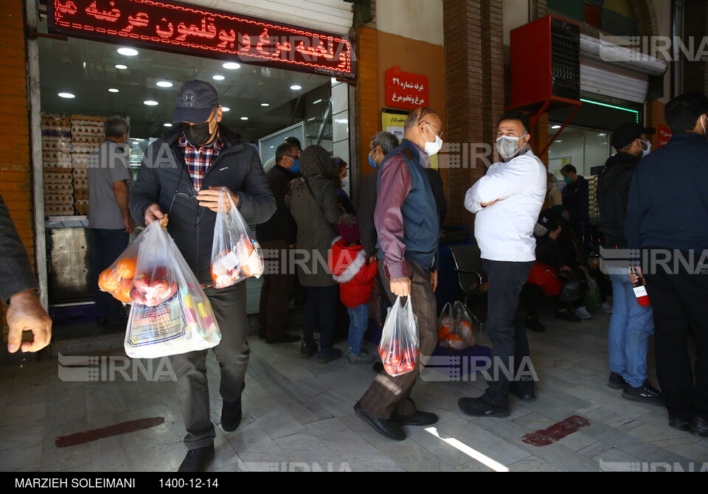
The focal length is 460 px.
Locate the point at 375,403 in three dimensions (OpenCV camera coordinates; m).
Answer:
(0.13, 0.92, 2.71)

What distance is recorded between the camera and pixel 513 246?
2.88 m

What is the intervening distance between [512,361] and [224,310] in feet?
6.05

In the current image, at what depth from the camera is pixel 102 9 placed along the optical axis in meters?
3.87

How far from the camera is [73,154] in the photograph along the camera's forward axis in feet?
15.9

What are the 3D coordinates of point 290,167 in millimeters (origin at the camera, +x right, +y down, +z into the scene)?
(-637, -800, 4680)

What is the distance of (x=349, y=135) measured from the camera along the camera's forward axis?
5496mm

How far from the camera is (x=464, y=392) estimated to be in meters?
3.40

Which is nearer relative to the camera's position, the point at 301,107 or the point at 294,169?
the point at 294,169

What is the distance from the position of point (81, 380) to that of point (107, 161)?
2.10 meters

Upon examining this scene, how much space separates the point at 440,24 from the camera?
242 inches

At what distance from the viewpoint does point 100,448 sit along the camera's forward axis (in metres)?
2.58

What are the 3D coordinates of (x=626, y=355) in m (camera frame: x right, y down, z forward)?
(1.95, 0.77, 3.32)

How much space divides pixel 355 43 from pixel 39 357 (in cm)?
453

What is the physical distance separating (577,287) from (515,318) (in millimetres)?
2174

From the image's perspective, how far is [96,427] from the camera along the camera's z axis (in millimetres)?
2850

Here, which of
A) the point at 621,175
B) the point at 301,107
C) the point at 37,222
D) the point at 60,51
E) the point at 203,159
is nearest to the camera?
the point at 203,159

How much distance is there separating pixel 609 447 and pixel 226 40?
4.50 metres

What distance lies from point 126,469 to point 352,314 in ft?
6.91

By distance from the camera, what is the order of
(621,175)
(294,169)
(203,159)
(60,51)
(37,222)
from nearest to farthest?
(203,159), (621,175), (37,222), (294,169), (60,51)

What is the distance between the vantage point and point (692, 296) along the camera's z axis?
8.84ft

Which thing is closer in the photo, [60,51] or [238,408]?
[238,408]

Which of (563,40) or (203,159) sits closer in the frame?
(203,159)
